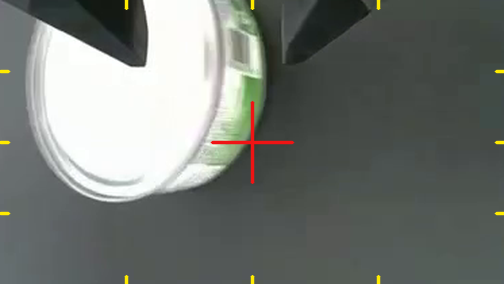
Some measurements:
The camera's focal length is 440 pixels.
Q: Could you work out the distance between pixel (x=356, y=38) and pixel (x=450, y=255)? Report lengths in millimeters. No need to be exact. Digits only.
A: 68
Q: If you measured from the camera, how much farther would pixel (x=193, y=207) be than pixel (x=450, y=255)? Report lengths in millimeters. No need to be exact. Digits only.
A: 45
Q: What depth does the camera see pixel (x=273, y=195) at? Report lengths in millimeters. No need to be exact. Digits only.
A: 150
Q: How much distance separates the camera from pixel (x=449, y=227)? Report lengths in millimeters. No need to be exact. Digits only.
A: 122
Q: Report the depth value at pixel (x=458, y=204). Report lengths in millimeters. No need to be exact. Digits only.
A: 120
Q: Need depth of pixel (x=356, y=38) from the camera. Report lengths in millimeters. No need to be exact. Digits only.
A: 134
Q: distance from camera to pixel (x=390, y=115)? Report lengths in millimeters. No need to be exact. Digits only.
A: 129
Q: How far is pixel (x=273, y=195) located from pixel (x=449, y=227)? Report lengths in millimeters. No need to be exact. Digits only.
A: 55
